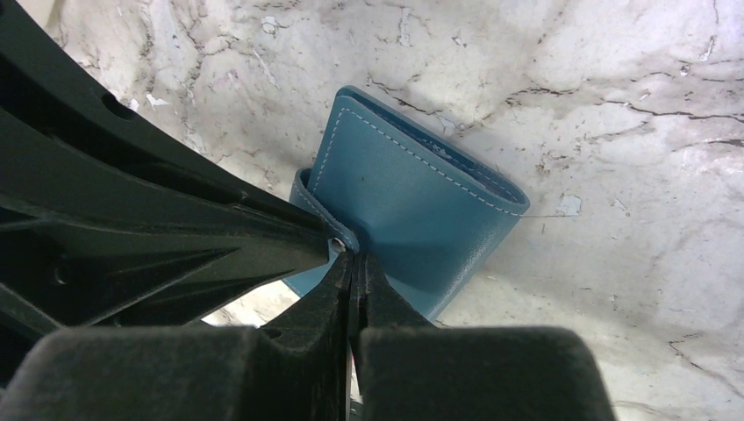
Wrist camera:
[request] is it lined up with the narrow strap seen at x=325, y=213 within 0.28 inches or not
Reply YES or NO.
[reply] NO
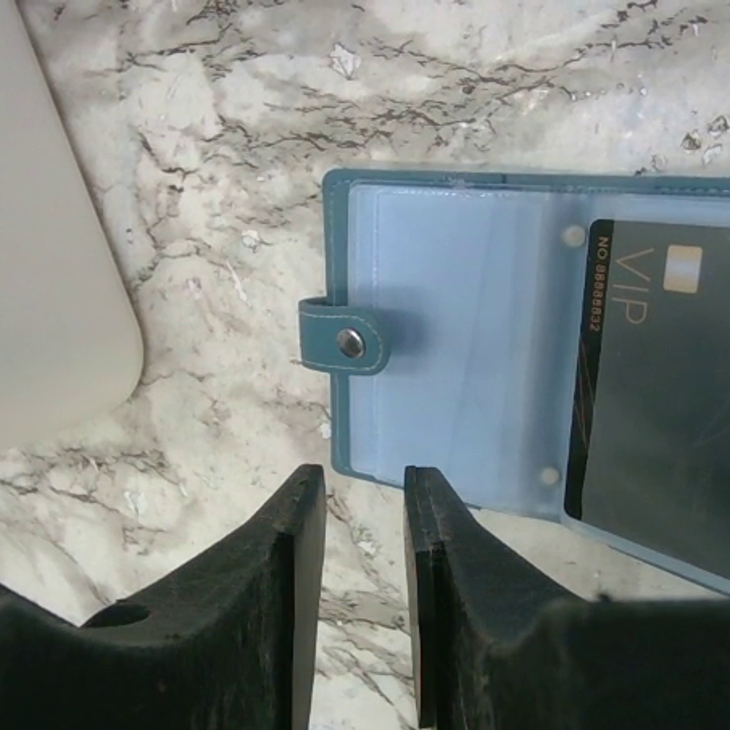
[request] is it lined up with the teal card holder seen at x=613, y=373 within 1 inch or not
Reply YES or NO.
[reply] NO
